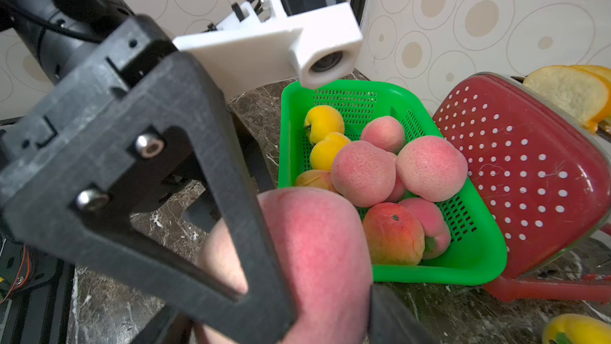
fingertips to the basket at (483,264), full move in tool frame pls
right by 21.6 centimeters; down by 12.5 centimeters; forward by 12.9 centimeters
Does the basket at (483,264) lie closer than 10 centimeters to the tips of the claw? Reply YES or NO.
NO
